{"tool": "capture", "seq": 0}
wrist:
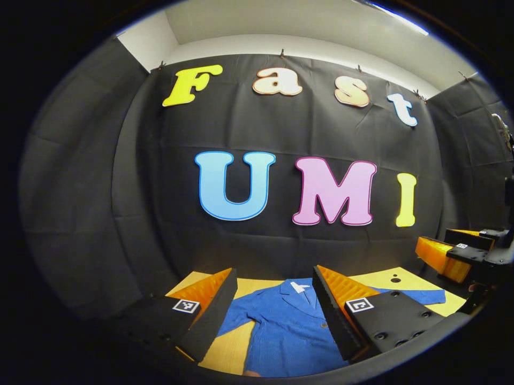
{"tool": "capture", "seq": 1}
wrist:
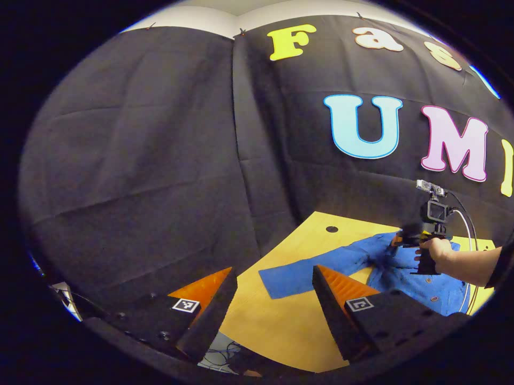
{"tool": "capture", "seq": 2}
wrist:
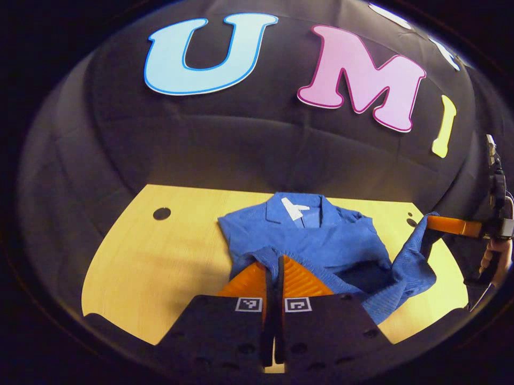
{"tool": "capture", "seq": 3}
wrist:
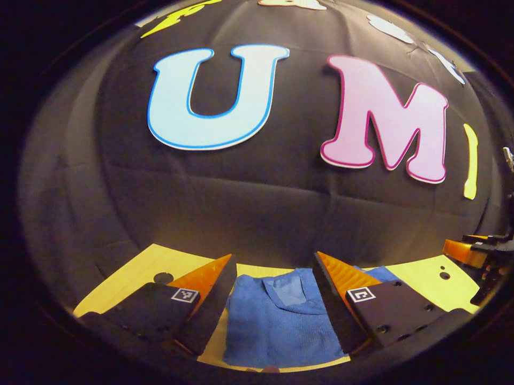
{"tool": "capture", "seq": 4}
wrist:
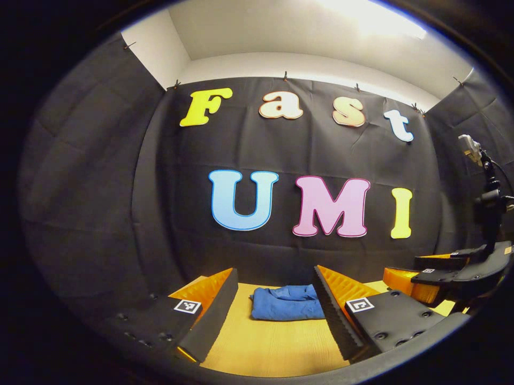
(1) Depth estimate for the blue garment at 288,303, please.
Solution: 46.9 cm
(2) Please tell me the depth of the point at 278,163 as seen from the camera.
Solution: 80.1 cm
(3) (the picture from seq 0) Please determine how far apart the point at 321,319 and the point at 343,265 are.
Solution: 36.8 cm
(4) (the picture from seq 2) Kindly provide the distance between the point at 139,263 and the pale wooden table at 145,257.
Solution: 2.5 cm
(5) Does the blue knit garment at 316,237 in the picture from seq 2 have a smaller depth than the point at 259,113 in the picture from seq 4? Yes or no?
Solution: yes
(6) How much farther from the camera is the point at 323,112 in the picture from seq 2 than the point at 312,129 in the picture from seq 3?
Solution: 6.1 cm
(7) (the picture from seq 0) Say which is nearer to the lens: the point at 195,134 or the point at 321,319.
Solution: the point at 321,319
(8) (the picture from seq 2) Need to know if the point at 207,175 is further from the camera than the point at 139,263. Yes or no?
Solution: yes
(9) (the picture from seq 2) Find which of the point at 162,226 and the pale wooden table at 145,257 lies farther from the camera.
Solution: the point at 162,226
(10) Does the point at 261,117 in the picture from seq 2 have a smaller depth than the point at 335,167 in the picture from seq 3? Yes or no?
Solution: no
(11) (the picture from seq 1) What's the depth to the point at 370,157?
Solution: 57.8 cm
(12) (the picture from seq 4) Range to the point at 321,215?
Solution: 73.6 cm
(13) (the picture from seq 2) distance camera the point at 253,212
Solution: 45.0 cm
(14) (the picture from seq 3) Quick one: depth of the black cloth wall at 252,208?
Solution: 35.8 cm
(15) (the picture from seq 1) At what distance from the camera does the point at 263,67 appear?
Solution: 68.2 cm
